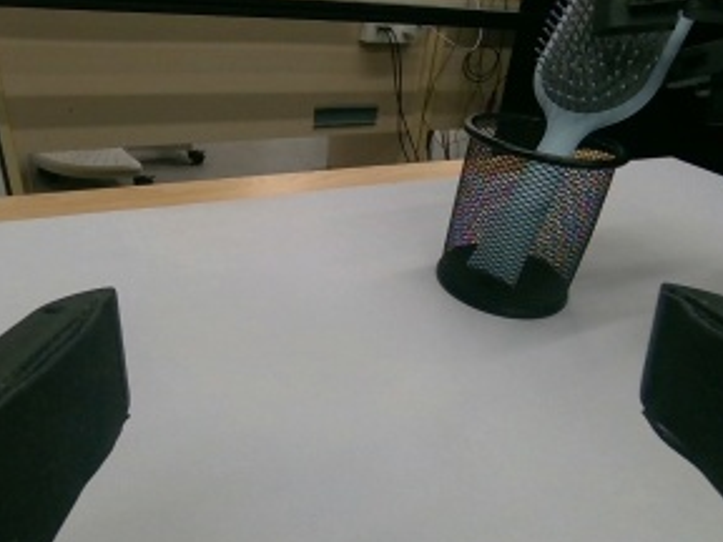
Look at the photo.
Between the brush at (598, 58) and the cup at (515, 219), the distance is 10cm.
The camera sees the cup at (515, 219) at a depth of 30cm.
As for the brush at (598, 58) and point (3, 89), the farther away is point (3, 89).
